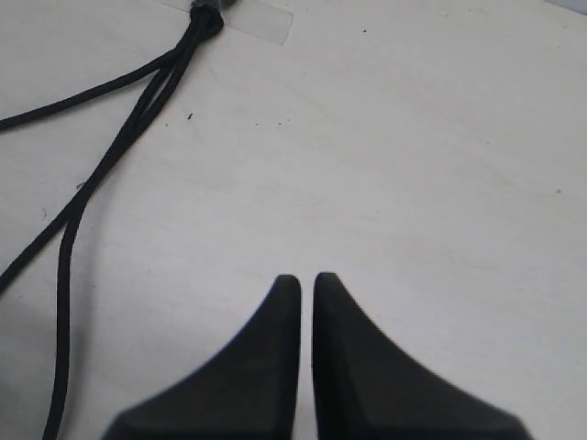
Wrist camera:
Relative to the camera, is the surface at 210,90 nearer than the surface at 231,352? Nope.
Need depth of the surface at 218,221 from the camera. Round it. 29 cm.
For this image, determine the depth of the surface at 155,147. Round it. 31 cm.
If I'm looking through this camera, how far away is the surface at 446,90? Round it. 34 cm.
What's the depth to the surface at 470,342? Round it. 28 cm.
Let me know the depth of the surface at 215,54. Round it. 33 cm.
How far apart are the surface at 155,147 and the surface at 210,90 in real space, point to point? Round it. 6 cm.
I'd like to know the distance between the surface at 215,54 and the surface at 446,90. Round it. 17 cm.
